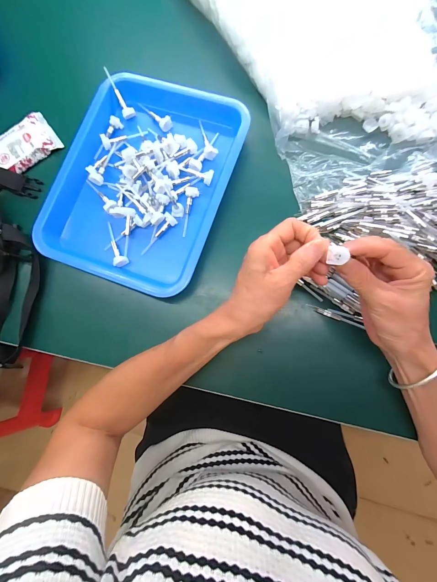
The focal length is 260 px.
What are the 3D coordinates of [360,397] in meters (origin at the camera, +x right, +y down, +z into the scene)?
(0.165, 0.124, 0.304)

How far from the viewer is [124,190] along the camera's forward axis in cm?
34.9

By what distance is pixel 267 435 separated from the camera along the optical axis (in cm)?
41.9

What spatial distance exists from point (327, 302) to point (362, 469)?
1.057 meters

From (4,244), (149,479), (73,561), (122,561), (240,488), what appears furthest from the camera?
(149,479)

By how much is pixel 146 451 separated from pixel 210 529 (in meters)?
0.273

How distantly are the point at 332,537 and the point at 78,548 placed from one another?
0.225 metres

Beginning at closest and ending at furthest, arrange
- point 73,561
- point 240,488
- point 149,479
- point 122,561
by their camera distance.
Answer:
point 73,561
point 122,561
point 240,488
point 149,479

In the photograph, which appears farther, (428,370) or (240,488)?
(240,488)

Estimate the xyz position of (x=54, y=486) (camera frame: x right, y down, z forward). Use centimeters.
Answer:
(-13.4, 15.9, 21.2)

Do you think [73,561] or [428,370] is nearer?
[73,561]

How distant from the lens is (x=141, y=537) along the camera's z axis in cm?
22.0

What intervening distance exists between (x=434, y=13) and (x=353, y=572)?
2.072 feet

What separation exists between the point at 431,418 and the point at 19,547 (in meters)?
0.360

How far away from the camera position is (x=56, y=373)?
981 mm

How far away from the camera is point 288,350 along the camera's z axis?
1.059 ft

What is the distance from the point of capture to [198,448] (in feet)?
1.293

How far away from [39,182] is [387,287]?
18.81 inches

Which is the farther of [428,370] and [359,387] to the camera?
[359,387]

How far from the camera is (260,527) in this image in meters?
0.235

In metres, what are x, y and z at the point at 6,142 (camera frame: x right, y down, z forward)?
(-0.317, -0.222, 0.389)

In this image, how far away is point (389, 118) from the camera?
0.342 m

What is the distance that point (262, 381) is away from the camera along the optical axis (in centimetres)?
31.8
